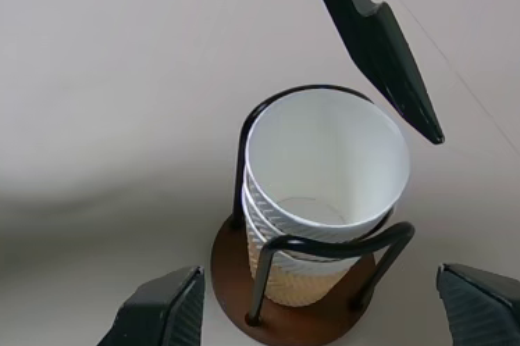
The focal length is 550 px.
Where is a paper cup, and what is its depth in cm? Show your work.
Location: (328, 157)
Edges: (246, 165), (408, 165)
Size in pixels = 408 - 246 = 162 px
Real size ≈ 7.3 cm
Depth = focal length * real size / size in pixels = 550 * 7.3 / 162 = 24.8 cm
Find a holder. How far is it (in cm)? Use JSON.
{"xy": [321, 323], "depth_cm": 31.8}
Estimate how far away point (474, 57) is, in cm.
42.9
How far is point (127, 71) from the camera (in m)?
0.40
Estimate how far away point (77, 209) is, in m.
0.36
